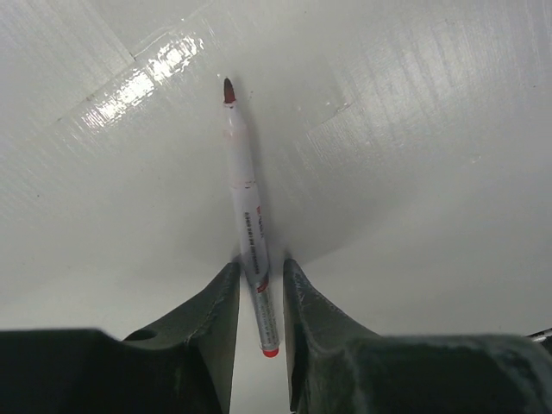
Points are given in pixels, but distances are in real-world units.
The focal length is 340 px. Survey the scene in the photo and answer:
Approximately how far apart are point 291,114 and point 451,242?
9.0cm

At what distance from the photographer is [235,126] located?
0.113 metres

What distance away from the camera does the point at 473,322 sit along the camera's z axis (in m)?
0.174

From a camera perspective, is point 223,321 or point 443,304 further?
point 443,304

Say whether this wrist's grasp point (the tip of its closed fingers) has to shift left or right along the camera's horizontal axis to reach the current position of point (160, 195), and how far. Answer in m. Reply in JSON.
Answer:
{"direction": "left", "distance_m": 0.037}

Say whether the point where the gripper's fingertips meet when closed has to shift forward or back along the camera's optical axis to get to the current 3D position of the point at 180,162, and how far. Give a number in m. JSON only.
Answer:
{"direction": "back", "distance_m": 0.028}

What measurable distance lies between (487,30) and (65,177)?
5.84 inches

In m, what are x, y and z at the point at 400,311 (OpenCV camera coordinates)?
(0.060, 0.051, 0.168)

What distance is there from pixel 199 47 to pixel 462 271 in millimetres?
143

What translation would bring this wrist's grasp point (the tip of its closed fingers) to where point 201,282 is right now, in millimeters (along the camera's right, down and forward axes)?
(-28, 8, 4)

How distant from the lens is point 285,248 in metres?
0.143

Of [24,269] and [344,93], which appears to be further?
[24,269]

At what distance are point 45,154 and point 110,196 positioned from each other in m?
0.025

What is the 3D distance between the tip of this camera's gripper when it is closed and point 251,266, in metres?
0.007

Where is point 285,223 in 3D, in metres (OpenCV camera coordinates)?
(0.002, 0.006, 0.136)

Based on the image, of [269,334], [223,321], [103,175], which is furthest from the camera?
[269,334]

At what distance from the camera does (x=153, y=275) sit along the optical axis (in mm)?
149

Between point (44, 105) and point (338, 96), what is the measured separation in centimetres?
9.6

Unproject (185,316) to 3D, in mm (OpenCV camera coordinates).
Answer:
(-24, 27, 83)

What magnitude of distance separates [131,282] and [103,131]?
0.234 feet

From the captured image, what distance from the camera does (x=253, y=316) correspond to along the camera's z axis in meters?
0.167

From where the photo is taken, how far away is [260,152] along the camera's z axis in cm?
11.9

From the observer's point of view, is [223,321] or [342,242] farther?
[342,242]

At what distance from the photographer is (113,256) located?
0.469 ft

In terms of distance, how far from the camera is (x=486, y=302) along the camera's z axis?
0.166 metres

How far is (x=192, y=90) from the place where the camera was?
106 millimetres

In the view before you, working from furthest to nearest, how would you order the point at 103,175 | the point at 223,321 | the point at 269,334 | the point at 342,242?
1. the point at 269,334
2. the point at 342,242
3. the point at 103,175
4. the point at 223,321
